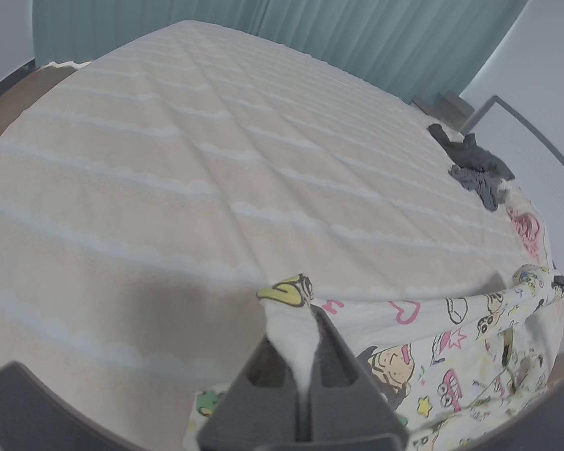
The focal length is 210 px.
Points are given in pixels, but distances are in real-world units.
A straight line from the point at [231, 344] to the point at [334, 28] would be 145.7 cm long.
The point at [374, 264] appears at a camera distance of 22.8 cm.
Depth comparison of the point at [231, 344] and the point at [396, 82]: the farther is the point at [396, 82].
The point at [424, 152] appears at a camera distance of 54.5 cm.
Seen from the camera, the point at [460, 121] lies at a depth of 116.9 cm.
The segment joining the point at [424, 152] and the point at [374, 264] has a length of 54.5 cm.
